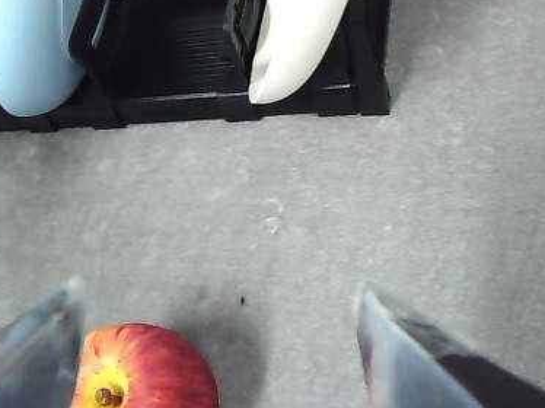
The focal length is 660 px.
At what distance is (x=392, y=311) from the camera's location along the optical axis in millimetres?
120

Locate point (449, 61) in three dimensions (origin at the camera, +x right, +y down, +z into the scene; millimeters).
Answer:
(101, -82, 383)

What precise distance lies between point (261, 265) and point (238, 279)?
0.015m

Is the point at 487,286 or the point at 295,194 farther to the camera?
the point at 295,194

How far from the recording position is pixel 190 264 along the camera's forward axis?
0.371 meters

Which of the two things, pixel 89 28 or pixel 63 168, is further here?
pixel 63 168

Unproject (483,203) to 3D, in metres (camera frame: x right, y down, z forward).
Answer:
(0.104, -0.001, 0.337)

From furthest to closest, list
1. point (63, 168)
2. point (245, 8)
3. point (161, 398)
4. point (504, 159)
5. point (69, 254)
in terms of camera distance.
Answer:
point (63, 168) > point (69, 254) > point (245, 8) > point (504, 159) > point (161, 398)

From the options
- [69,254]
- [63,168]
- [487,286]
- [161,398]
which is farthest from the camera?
[63,168]

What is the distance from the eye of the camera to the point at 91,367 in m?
0.286

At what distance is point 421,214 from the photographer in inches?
13.54

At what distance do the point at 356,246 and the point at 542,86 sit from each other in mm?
130

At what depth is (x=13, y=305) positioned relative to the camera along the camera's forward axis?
39.4 cm

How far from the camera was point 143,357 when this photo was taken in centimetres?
28.0

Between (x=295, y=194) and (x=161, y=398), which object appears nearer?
(x=161, y=398)

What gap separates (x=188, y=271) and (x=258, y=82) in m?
0.115

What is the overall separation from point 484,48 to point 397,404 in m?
0.307

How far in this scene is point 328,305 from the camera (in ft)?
1.103

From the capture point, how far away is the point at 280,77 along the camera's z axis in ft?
1.031

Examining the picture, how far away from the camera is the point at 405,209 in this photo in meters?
0.348

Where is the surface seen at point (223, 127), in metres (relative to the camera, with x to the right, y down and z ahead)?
(-0.031, -0.048, 0.411)

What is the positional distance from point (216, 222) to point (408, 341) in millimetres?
276

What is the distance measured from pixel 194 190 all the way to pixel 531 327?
19.5 cm
